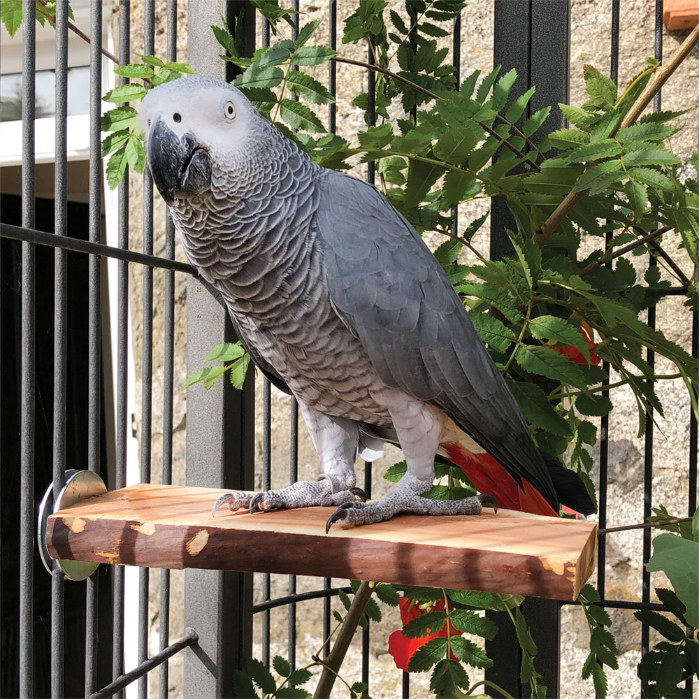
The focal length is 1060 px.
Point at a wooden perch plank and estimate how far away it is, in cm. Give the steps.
Location: (327, 555)
Edges: (50, 525), (591, 559)
Apparent size = √((591 - 50)² + (559 - 525)²) = 542 px
Real size ≈ 27.2 cm
Depth = focal length · real size / apparent size = 1060 · 27.2 / 542 = 53.2 cm
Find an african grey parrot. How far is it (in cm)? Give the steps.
Location: (342, 314)
Edges: (156, 87), (548, 514)
Apparent size = √((548 - 156)² + (514 - 87)²) = 580 px
Real size ≈ 30.9 cm
Depth = focal length · real size / apparent size = 1060 · 30.9 / 580 = 56.5 cm
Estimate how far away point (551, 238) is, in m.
0.648
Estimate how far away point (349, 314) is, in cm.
55.1
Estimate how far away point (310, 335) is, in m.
0.562
